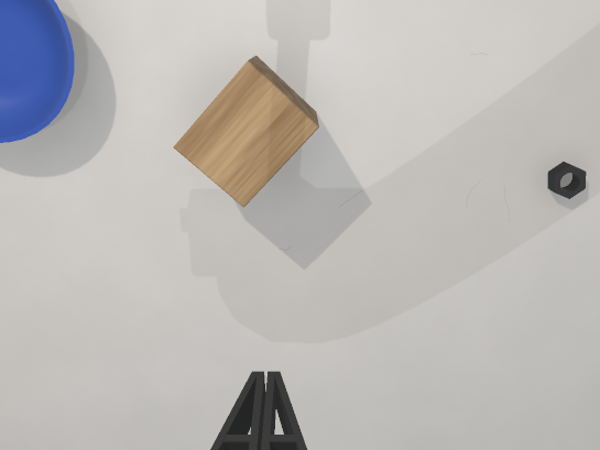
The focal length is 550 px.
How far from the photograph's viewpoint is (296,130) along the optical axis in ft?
0.920

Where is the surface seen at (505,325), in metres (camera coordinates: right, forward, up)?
(0.145, 0.383, -0.070)

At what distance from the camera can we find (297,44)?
321mm

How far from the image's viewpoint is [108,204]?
354mm

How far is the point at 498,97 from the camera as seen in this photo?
33.1 cm

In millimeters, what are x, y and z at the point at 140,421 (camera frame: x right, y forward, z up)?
(-119, 411, -147)

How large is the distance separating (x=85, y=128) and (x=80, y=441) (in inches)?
9.44

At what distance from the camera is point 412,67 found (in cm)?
32.5

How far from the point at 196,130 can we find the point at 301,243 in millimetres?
116

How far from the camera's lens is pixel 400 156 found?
13.51 inches

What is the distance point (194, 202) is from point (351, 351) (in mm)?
153

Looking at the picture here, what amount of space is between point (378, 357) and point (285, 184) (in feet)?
0.471

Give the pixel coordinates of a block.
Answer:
[249,131]

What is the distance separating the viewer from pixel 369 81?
32.8cm

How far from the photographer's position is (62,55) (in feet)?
1.021

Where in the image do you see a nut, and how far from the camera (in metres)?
[575,183], 0.343 metres

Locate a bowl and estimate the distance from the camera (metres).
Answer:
(7, 52), 0.319 metres
